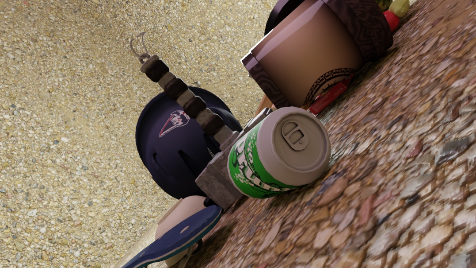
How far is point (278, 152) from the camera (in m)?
0.446
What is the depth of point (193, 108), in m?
0.662
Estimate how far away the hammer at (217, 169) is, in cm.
83.3
